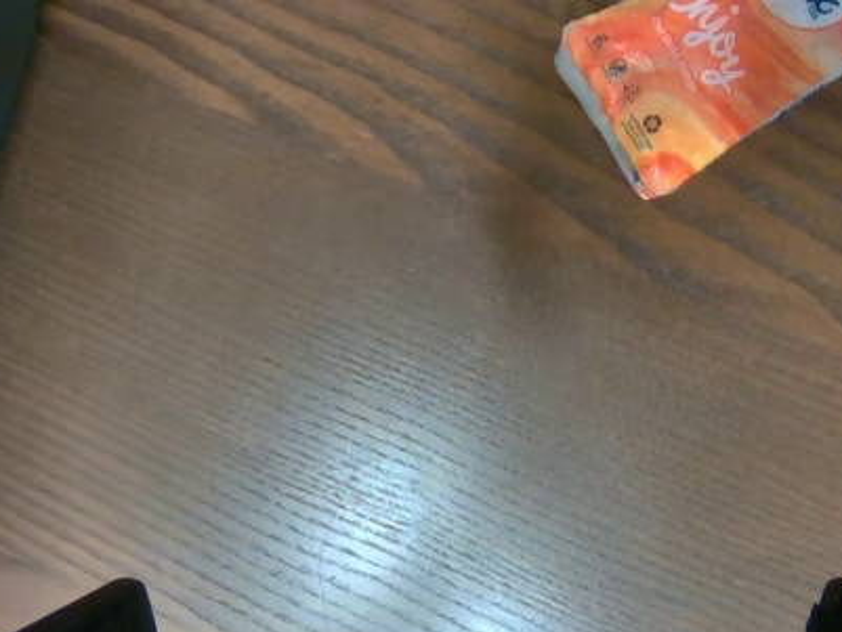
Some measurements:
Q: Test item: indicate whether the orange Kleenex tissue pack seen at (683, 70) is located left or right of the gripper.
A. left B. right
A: B
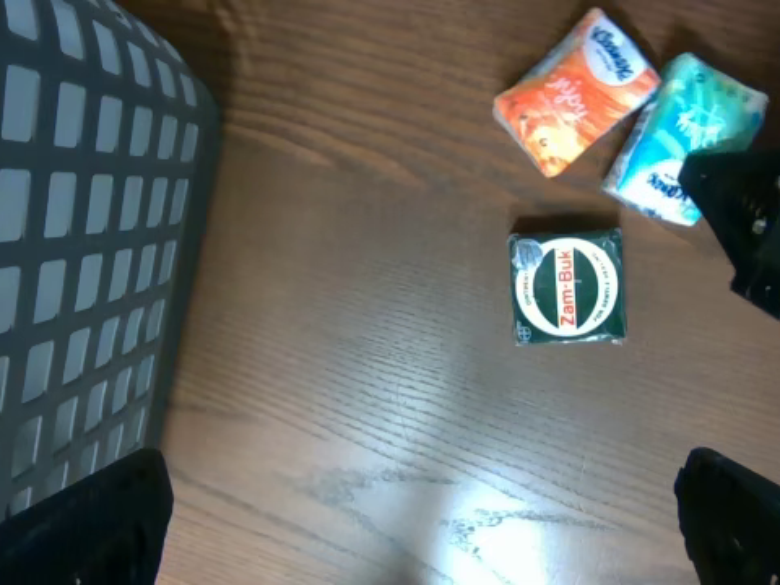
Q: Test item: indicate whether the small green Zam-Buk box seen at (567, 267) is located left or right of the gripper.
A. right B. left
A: A
